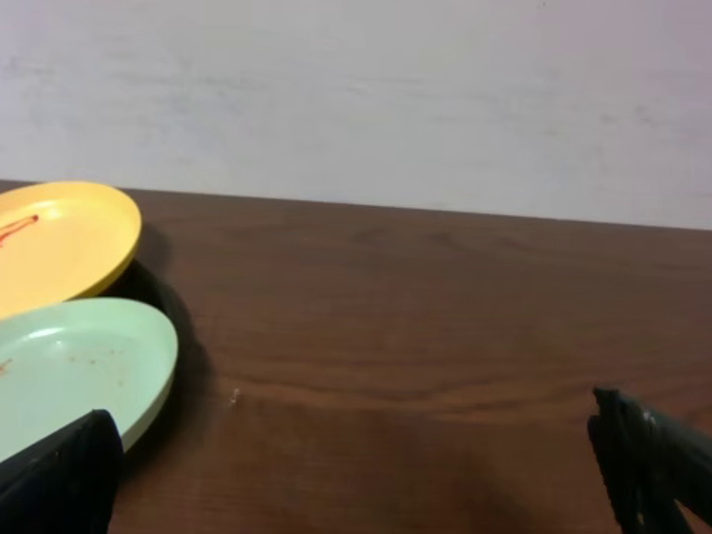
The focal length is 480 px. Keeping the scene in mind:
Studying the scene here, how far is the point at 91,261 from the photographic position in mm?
402

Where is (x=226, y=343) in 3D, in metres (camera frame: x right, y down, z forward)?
(-0.102, 0.060, 0.373)

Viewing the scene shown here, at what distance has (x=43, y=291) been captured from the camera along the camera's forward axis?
1.236ft

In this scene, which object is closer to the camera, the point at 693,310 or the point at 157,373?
the point at 157,373

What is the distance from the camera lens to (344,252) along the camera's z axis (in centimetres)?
51.1

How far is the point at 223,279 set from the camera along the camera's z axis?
44.9 cm

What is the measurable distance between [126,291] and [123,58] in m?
0.288

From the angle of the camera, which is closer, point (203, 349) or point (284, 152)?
point (203, 349)

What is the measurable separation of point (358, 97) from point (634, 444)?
1.692ft

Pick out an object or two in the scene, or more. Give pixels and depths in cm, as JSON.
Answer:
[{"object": "mint plate", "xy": [8, 387], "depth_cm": 29.8}, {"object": "yellow plate", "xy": [22, 251], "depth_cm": 41.5}]

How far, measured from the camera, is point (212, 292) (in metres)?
0.429

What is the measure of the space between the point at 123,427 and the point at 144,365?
67 mm

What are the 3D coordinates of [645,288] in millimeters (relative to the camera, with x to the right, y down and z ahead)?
(294, 22, 494)

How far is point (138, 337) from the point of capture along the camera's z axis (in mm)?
327

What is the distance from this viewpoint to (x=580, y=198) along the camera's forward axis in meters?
0.594

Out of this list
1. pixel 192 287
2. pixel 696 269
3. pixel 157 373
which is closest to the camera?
pixel 157 373

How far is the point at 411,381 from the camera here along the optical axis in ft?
1.162

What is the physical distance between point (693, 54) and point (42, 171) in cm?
76.9
